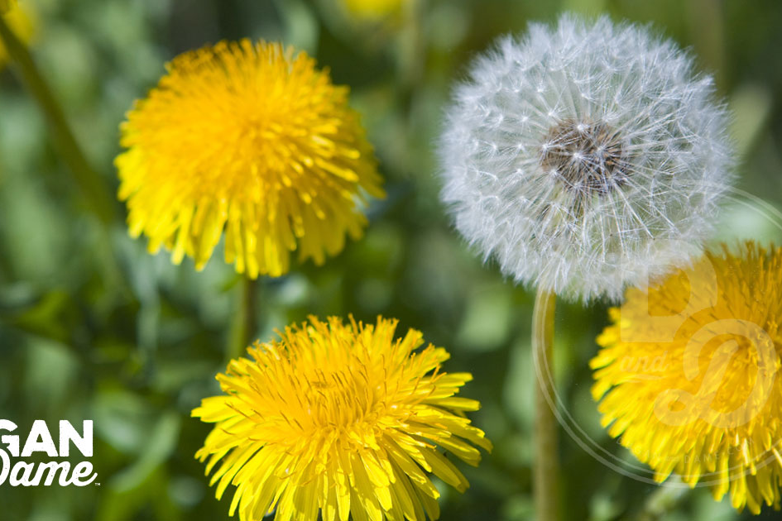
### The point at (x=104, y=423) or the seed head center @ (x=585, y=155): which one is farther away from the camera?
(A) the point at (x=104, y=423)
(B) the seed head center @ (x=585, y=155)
A

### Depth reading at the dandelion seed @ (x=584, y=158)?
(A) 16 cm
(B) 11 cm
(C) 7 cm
A

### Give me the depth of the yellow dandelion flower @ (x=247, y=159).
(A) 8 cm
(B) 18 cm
B

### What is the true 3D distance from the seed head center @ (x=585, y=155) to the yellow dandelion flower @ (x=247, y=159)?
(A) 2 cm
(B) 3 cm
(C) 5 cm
C

